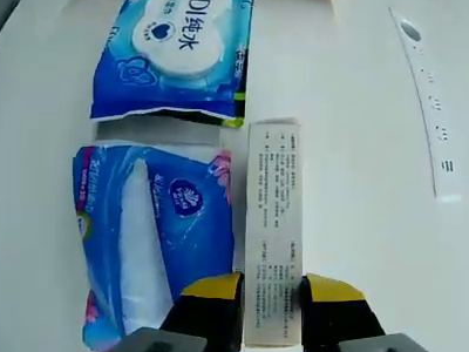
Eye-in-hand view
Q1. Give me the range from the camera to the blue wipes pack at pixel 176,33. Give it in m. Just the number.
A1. 0.157

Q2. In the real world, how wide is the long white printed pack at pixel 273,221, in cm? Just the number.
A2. 2.6

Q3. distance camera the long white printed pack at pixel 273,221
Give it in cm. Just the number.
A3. 11.7

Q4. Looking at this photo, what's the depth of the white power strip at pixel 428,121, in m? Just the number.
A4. 0.258

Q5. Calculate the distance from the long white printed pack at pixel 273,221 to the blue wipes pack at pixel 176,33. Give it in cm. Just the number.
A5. 14.8

